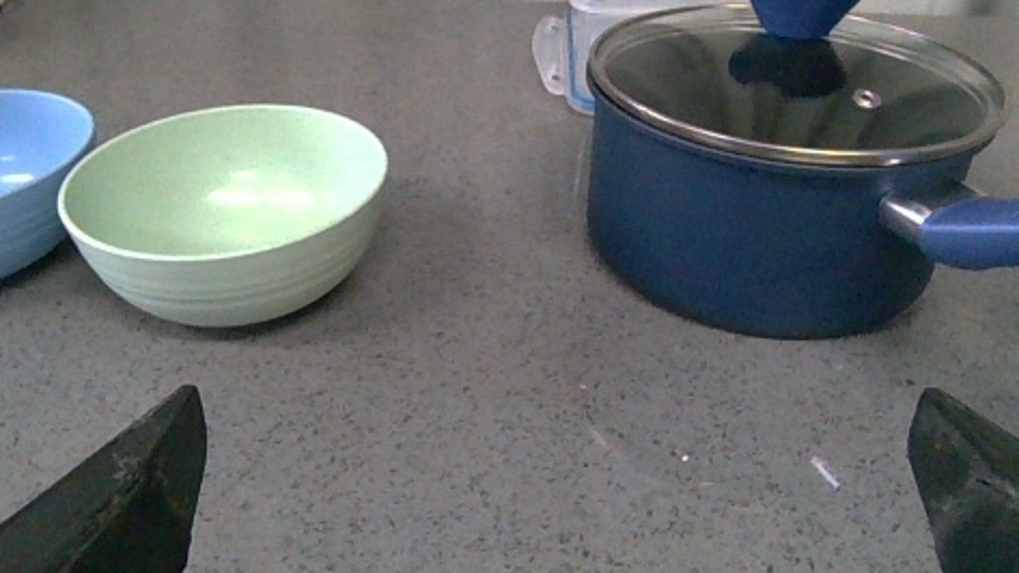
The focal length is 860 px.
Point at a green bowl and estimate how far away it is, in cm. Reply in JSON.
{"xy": [227, 216], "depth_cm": 42.2}
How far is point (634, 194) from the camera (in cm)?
36.3
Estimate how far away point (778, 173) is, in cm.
31.3
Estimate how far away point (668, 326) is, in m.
0.367
